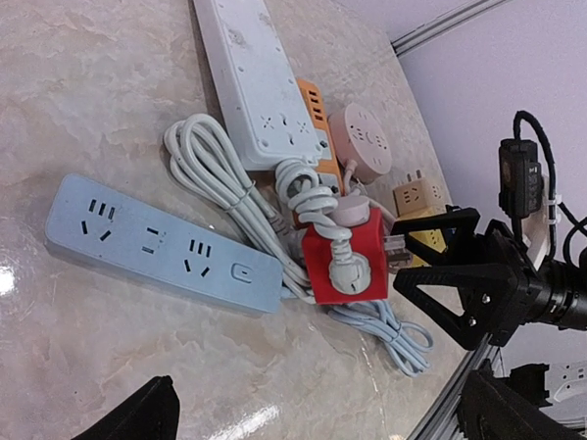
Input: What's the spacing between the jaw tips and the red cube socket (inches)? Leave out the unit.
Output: 6.5
